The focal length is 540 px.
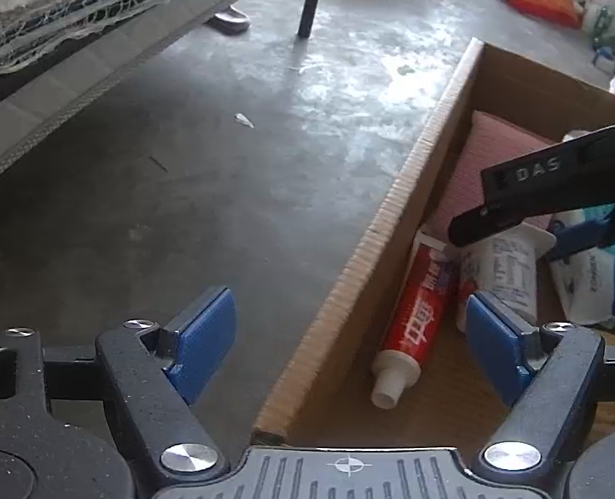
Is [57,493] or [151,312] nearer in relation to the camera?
[57,493]

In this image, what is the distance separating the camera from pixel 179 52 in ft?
4.16

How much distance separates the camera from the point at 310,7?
54.87 inches

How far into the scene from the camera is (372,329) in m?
0.31

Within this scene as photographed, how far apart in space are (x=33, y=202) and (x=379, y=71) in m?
0.95

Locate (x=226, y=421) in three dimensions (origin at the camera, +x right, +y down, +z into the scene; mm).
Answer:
(-109, 230, 700)

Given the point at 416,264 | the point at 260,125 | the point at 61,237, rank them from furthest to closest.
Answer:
the point at 260,125 > the point at 61,237 > the point at 416,264

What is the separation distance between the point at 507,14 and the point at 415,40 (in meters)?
0.68

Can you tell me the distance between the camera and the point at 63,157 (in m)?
0.95

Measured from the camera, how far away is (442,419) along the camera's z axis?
0.29m

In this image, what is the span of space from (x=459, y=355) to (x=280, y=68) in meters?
1.12

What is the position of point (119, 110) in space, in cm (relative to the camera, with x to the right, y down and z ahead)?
(-39.6, -27.9, 107.1)

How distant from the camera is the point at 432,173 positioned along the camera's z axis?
1.063ft

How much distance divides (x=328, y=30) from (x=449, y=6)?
2.135 feet

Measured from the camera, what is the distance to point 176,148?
3.376ft

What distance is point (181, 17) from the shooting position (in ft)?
2.65

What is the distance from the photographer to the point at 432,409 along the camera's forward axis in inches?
11.76

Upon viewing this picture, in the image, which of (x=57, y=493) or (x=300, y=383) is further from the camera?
(x=300, y=383)

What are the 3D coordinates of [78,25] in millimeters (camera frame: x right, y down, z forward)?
(-220, -202, 451)

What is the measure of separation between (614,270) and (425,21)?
160.4 centimetres

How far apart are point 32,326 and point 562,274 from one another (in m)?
0.69

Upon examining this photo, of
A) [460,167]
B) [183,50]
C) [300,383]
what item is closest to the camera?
[300,383]
